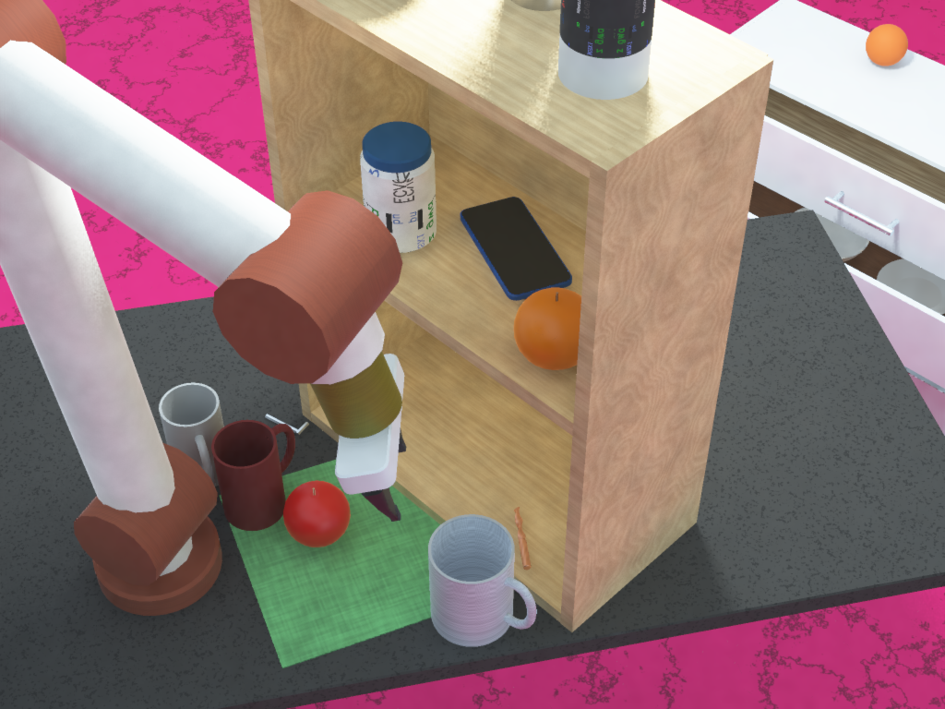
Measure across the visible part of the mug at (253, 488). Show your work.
Real size ≈ 12.8 cm
Opposite edges: (253, 420), (253, 530)
Size in pixels = 530 − 420 = 110 px
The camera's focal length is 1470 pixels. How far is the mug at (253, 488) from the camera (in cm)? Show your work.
Depth = focal length × real size ÷ size in pixels = 1470 × 12.8 ÷ 110 = 171.1 cm
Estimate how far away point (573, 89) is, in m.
1.213
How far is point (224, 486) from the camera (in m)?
1.647
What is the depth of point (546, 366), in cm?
139.3
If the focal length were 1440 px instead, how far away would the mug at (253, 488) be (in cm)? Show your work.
Depth = focal length × real size ÷ size in pixels = 1440 × 12.8 ÷ 110 = 167.6 cm
